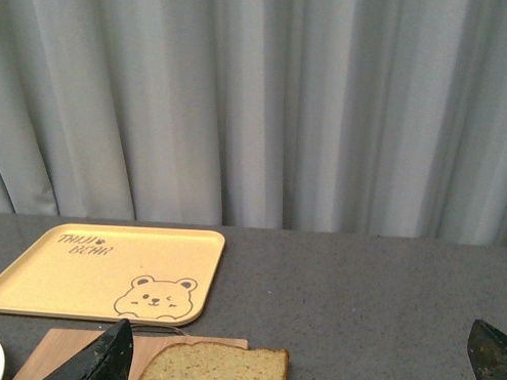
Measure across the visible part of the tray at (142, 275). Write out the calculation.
Real size ≈ 31.0 cm
Edge pixels: (7, 268), (212, 279)
Size in the image = √((212 - 7)² + (279 - 268)²) = 205 px
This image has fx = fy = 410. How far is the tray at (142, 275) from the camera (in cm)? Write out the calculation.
Distance = focal length · real size / size in the image = 410 · 31.0 / 205 = 62.0 cm
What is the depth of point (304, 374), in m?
0.447
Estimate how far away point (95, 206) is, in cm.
74.0
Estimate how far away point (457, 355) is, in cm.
46.8
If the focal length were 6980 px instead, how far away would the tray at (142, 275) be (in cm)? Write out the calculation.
Distance = focal length · real size / size in the image = 6980 · 31.0 / 205 = 1055.5 cm
